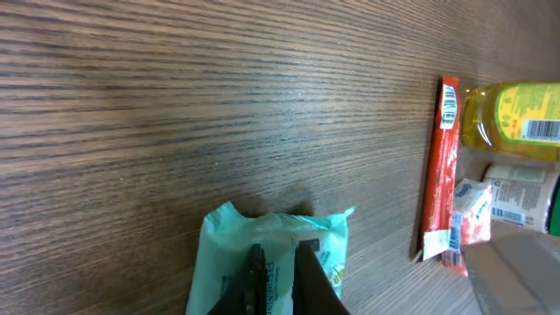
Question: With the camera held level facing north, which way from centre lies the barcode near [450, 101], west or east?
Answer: east

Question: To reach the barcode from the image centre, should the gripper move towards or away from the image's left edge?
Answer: away from

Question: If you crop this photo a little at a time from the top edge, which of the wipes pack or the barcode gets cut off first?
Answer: the barcode

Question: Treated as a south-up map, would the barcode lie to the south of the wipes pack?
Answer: yes

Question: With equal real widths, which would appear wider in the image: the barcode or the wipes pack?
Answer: the wipes pack

